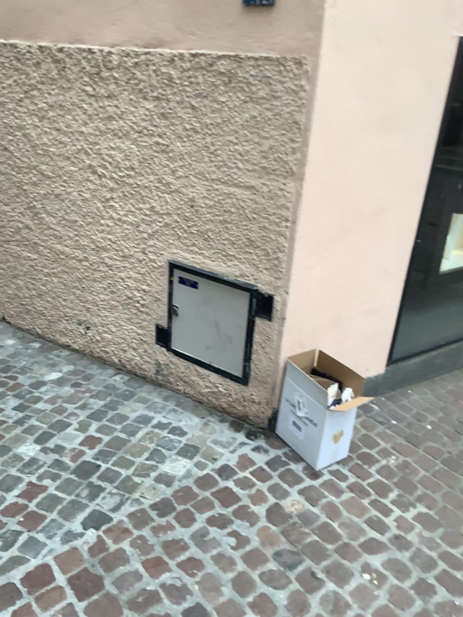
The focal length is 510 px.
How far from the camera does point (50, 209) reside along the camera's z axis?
301cm

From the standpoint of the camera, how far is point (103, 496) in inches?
82.2

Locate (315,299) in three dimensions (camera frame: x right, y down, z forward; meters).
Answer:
(0.41, -0.01, 2.44)

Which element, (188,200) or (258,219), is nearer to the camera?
(258,219)

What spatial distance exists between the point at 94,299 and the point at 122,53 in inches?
53.4

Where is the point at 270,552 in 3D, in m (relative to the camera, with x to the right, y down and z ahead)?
(0.15, 0.93, 1.89)

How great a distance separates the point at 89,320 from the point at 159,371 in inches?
23.0

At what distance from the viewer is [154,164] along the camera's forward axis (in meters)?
2.47

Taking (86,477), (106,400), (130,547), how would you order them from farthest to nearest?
(106,400)
(86,477)
(130,547)

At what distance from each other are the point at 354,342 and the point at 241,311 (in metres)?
0.61

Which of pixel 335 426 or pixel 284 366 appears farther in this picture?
pixel 284 366

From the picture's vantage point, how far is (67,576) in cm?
173

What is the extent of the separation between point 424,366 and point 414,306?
0.70 meters

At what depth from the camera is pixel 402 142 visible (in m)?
2.22

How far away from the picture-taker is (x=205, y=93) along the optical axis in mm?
2201

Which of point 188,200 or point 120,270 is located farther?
point 120,270

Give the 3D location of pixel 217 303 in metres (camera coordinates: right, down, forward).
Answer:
(-0.07, 0.01, 2.51)

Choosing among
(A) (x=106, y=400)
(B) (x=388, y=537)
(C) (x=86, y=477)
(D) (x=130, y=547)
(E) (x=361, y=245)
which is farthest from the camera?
(A) (x=106, y=400)

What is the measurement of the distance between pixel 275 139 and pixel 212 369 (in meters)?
1.19

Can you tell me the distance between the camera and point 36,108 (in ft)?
9.23

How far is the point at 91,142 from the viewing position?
267 cm

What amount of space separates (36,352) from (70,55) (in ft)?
5.84

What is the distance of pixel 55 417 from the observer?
2607 mm
